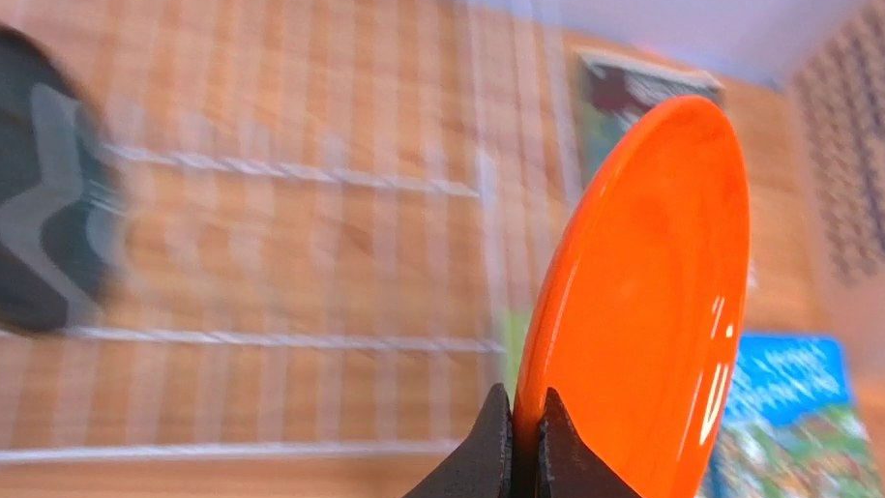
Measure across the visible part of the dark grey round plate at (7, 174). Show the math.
Actual size ≈ 13.9 cm
Edges: (11, 30), (11, 328)
Size in pixels = 328 - 30 = 298 px
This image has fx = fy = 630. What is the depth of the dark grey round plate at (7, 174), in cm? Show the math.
Distance = focal length · actual size / size in pixels = 630 · 13.9 / 298 = 29.4 cm
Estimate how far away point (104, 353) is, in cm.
33.6
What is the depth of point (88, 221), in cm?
32.6
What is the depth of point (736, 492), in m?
0.414
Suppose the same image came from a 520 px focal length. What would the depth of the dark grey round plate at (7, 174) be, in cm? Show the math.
Distance = focal length · actual size / size in pixels = 520 · 13.9 / 298 = 24.3 cm
